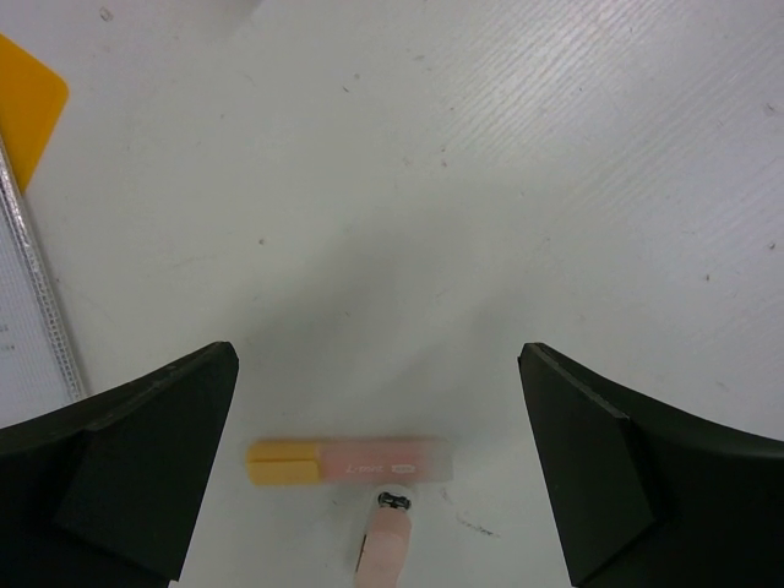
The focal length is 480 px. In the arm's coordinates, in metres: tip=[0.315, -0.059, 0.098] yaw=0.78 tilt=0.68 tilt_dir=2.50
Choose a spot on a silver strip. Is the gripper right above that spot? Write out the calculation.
Silver strip: at (15, 213)
Where the gripper would land: (407, 291)
Offset right in the picture ≈ -0.212 m
Offset up in the picture ≈ 0.041 m
Picture right, in the arm's axes = (cos(yaw), sin(yaw)) = (cos(0.78), sin(0.78)) = (0.711, 0.703)
Picture up, in the arm's axes = (-sin(yaw), cos(yaw)) = (-0.703, 0.711)
Move = offset right × picture right + offset up × picture up = -0.212 × (0.711, 0.703) + 0.041 × (-0.703, 0.711) = (-0.180, -0.120) m
Goal = tip + move = (0.315, -0.059) + (-0.180, -0.120) = (0.135, -0.179) m
Distance to move = √((-0.180)² + (-0.120)²) = 0.216 m
Lined up (within 0.02 m)? 0.216 ≥ 0.02, so no
